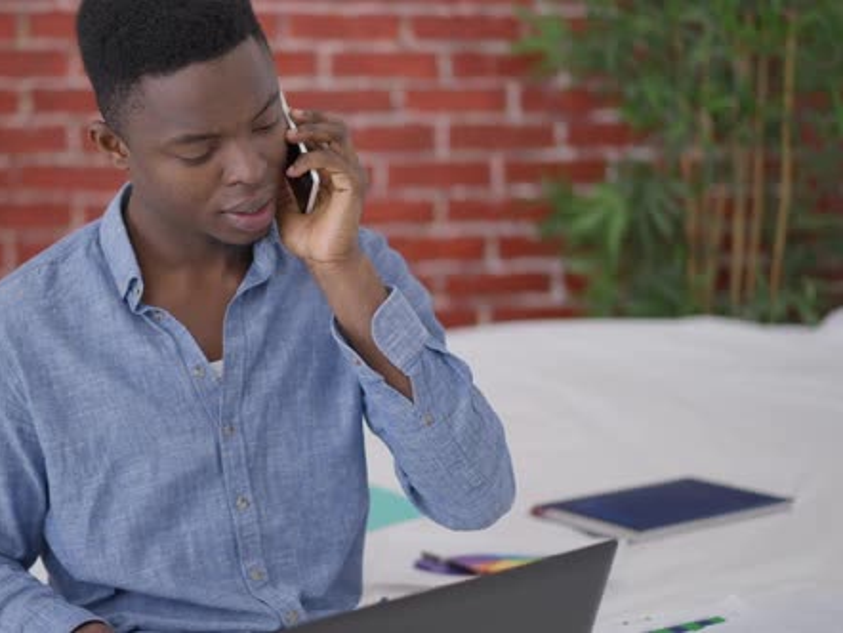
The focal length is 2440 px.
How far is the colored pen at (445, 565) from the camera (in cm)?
300.7
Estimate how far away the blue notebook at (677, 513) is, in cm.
312.0
